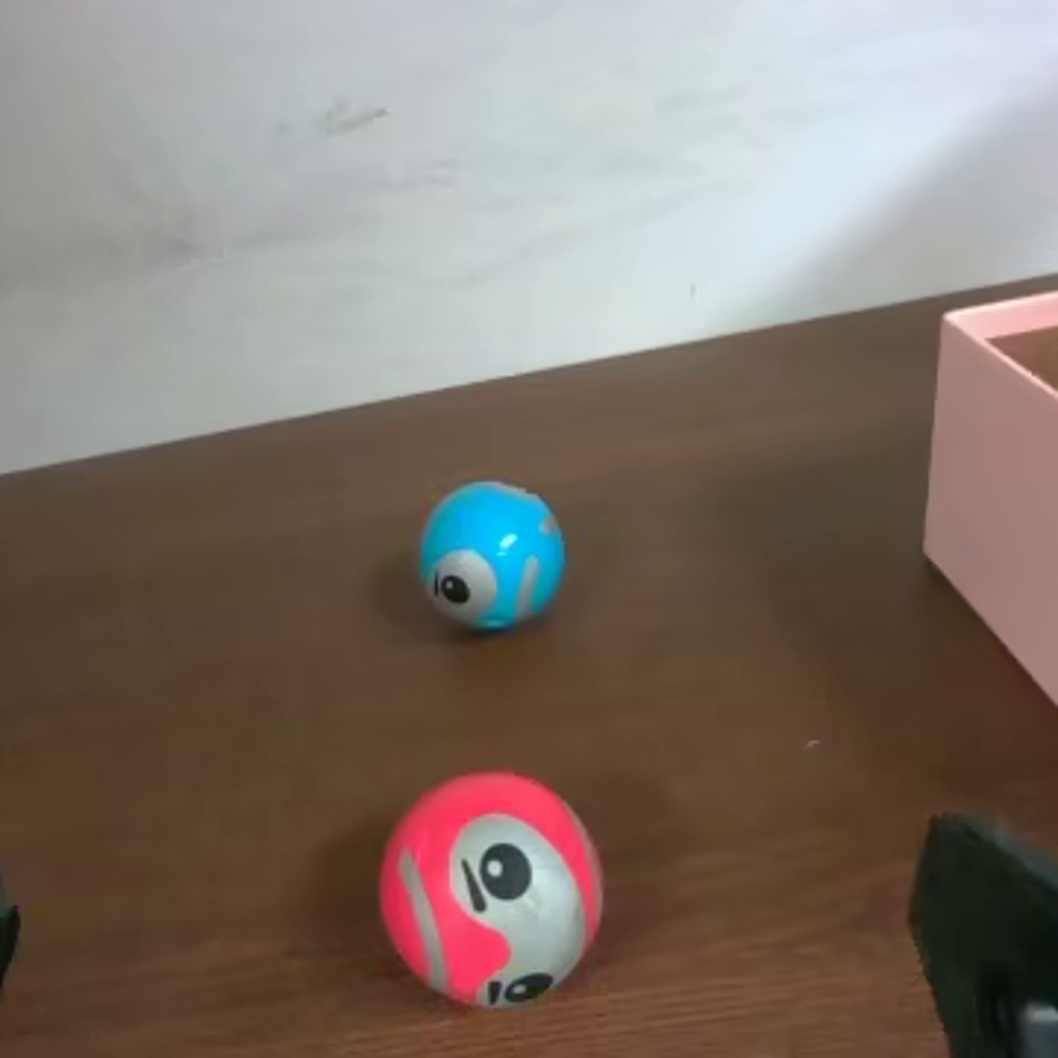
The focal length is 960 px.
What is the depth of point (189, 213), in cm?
56.4
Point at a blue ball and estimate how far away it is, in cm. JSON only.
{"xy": [489, 539], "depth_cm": 36.9}
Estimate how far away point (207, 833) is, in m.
0.330
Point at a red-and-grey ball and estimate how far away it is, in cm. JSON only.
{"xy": [489, 891], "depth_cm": 22.6}
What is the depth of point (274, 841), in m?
0.322
